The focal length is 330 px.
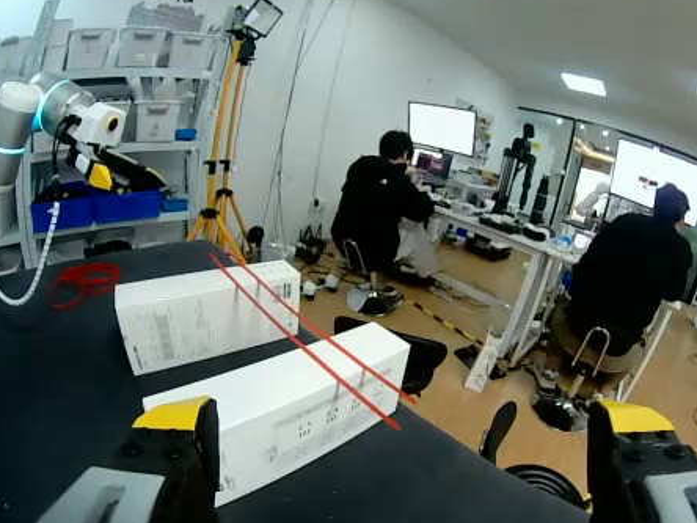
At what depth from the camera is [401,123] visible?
3.437 meters

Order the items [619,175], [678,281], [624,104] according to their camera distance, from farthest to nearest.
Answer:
1. [624,104]
2. [619,175]
3. [678,281]

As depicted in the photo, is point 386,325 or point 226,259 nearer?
point 226,259

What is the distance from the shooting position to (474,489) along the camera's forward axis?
0.282 m

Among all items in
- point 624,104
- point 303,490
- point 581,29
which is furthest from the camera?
point 624,104

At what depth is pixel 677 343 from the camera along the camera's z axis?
1.987 m

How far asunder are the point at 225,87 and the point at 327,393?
1.818 meters

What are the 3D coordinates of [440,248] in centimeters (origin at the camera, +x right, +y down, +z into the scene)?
(107.6, -14.9, 378.8)

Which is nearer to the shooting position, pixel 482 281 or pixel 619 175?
pixel 619 175

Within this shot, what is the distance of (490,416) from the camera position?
4.462 ft

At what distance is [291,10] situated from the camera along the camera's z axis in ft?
6.950

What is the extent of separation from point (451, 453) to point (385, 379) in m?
0.127

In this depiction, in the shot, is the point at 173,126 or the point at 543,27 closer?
the point at 173,126

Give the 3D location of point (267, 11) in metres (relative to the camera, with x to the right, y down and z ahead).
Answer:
(-0.529, -1.396, 1.450)

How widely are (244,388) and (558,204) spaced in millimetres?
6047

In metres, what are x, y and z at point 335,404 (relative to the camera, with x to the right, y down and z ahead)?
(-0.017, 0.138, 0.302)

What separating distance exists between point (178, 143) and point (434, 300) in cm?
206.7

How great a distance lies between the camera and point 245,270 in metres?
0.479

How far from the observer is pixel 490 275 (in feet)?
10.512

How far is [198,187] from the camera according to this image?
1930 mm

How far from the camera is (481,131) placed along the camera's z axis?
177.54 inches

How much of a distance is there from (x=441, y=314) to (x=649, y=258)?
59.75 inches

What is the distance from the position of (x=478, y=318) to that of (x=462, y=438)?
1.197 m
